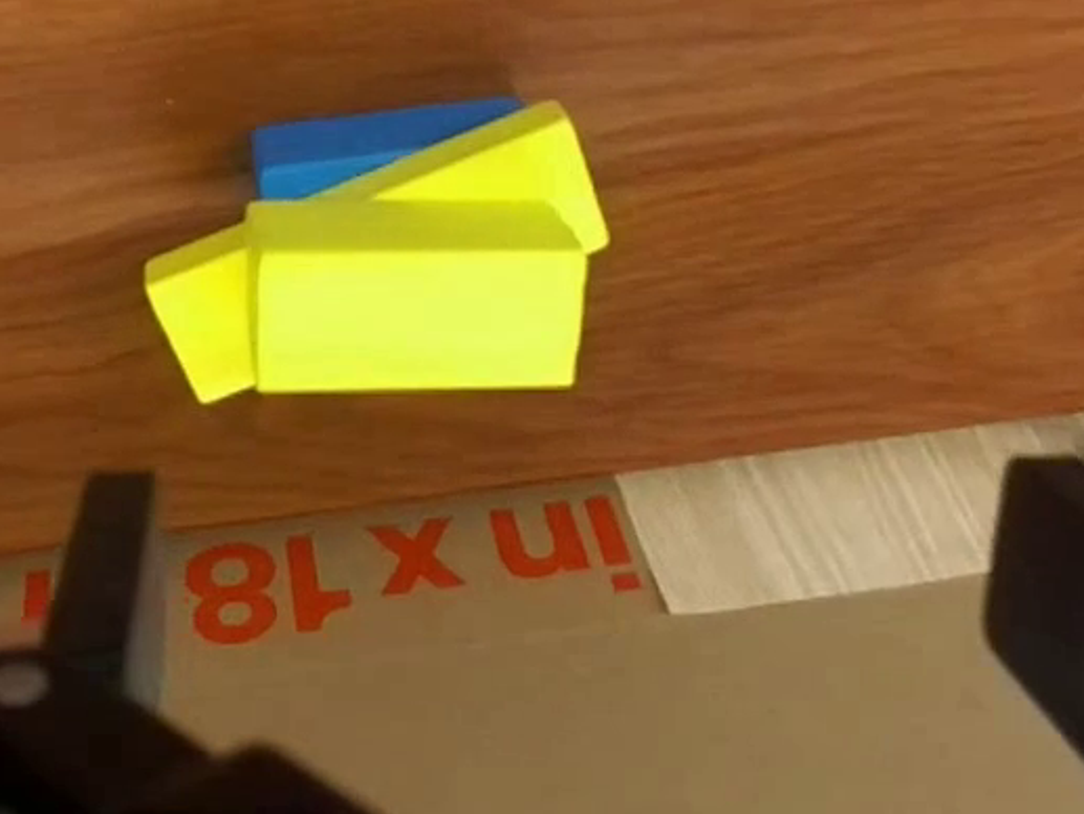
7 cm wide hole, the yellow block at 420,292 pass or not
yes
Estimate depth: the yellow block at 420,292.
0.282 m
